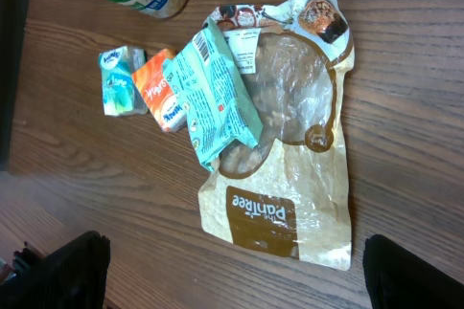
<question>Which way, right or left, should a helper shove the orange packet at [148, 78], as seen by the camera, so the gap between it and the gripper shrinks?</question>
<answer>Right.</answer>
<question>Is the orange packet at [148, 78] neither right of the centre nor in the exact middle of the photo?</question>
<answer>Yes.</answer>
